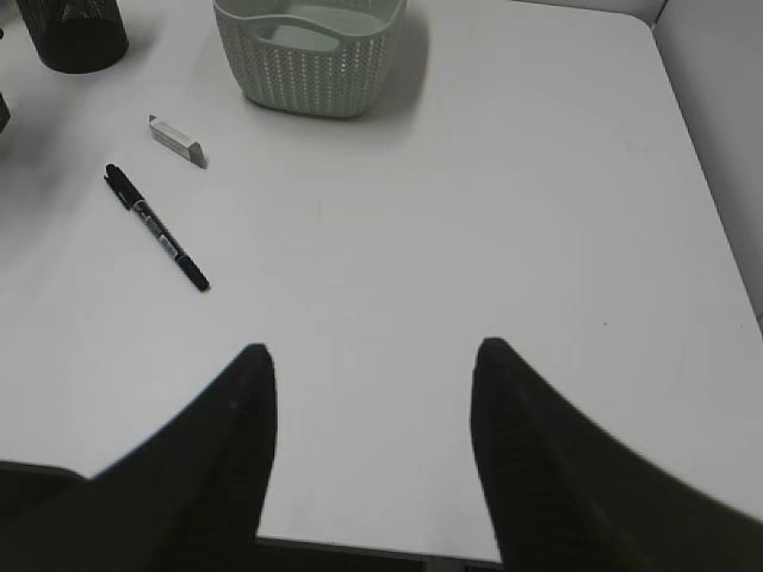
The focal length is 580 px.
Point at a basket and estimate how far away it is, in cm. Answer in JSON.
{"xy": [311, 54], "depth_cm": 44.8}
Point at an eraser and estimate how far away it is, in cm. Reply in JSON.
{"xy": [177, 140], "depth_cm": 46.0}
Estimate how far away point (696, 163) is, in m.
0.509
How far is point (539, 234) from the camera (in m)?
0.449
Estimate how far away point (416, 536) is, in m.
0.313
